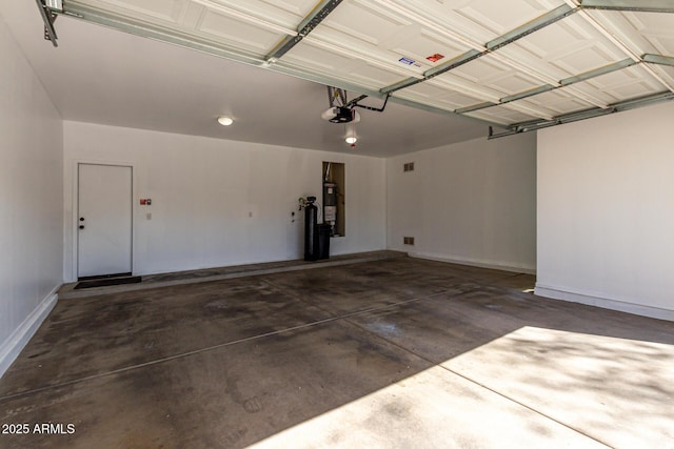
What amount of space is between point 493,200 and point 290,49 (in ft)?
19.3

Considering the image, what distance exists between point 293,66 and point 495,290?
14.8 ft

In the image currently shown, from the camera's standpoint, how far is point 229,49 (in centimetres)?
260

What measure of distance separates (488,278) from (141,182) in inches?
271

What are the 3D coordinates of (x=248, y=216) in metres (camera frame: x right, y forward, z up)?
(-2.04, 7.30, 0.19)

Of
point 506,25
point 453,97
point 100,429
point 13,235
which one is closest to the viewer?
point 100,429

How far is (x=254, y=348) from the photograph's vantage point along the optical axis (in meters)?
3.06

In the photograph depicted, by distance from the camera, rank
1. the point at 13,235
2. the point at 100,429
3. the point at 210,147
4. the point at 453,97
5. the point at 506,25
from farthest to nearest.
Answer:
1. the point at 210,147
2. the point at 453,97
3. the point at 13,235
4. the point at 506,25
5. the point at 100,429

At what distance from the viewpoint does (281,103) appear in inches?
181

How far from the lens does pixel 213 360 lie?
282 centimetres

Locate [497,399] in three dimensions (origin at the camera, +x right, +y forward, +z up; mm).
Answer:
(1115, 2211, -1214)

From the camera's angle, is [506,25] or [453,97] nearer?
[506,25]

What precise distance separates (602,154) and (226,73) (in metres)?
4.92

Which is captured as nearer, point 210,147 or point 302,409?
point 302,409

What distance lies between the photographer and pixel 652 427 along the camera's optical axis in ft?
6.30

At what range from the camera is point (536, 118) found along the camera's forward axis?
454cm

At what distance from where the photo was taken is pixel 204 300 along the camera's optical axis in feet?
15.5

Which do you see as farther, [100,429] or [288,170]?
[288,170]

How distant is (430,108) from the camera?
13.4 ft

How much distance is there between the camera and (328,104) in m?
4.69

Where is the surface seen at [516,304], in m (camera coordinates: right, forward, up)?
(2.51, 4.46, -1.12)

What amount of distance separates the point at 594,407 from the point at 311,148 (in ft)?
23.2

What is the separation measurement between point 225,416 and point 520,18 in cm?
330
